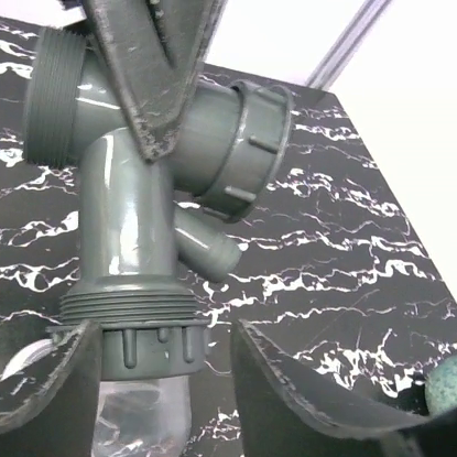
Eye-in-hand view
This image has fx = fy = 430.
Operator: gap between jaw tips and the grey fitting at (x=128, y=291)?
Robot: 20 mm
